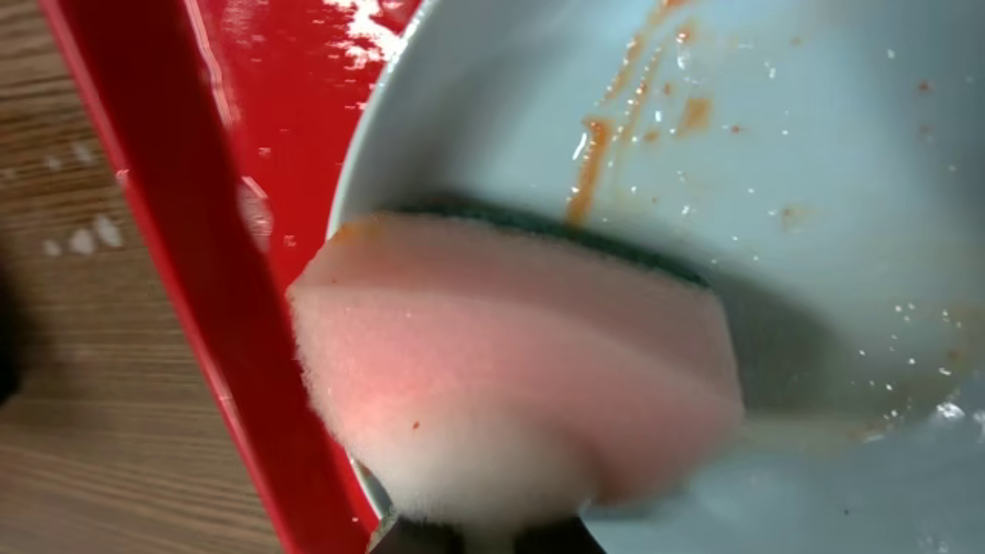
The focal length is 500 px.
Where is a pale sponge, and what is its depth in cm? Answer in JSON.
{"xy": [517, 360], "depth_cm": 6.9}
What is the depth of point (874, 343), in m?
0.08
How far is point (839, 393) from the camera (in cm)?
8.4
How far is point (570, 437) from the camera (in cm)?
7.1
